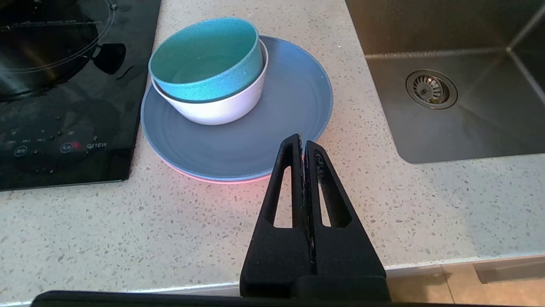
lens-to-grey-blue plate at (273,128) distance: 12.1 inches
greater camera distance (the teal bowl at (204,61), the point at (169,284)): The teal bowl at (204,61)
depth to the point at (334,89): 13.6 inches
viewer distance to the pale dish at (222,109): 11.1 inches
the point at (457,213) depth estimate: 10.7 inches
